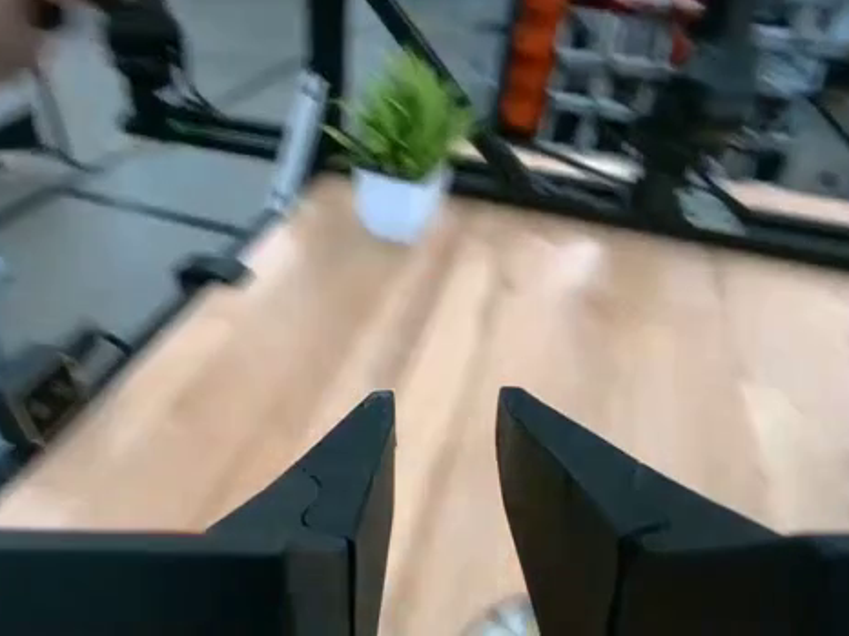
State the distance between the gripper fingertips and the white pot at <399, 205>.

43.9 centimetres

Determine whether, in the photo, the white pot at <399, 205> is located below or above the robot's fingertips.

above

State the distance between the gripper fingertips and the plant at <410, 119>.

42.0 centimetres

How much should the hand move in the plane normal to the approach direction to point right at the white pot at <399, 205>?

right: 0.3 centimetres, down: 4.3 centimetres

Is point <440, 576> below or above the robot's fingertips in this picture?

below

